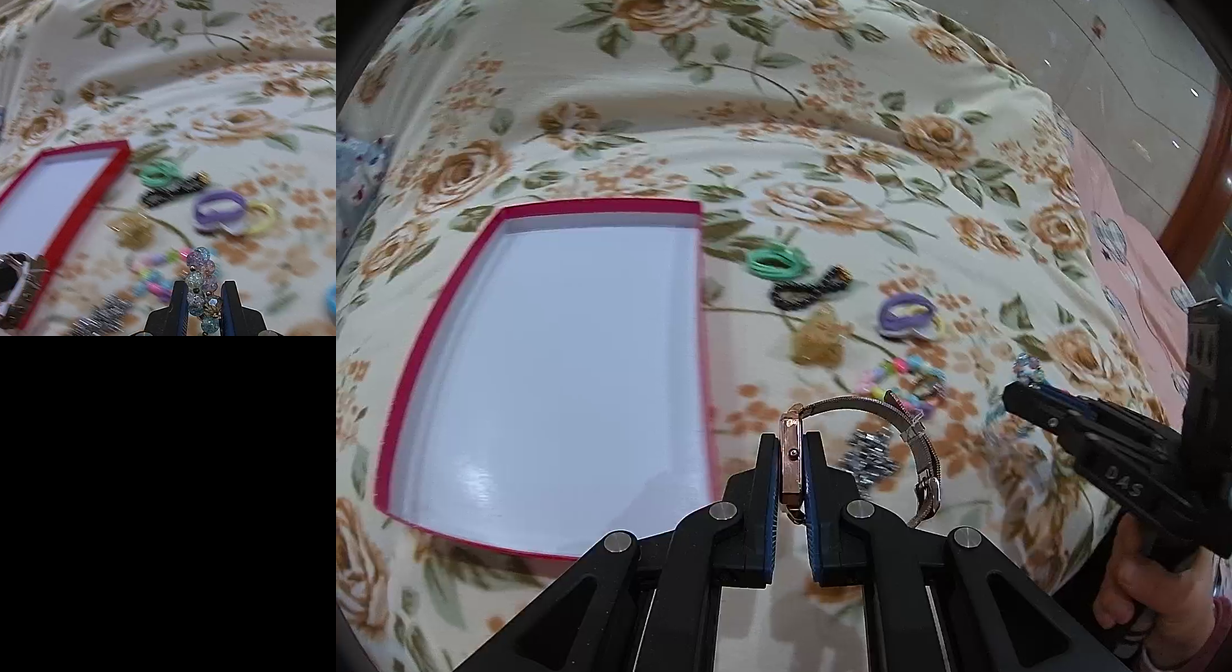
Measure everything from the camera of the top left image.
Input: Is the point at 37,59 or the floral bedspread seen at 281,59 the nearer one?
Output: The floral bedspread seen at 281,59 is in front.
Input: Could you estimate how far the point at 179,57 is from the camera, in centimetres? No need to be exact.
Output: The point at 179,57 sits about 57 cm away.
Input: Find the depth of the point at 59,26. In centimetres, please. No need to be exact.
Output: 60 cm or so.
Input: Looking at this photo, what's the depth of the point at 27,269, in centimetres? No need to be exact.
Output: Approximately 14 cm.
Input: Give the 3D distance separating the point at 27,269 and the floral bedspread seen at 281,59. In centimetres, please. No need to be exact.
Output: Just about 58 cm.
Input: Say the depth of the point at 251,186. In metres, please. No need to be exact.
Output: I'd say 0.25 m.
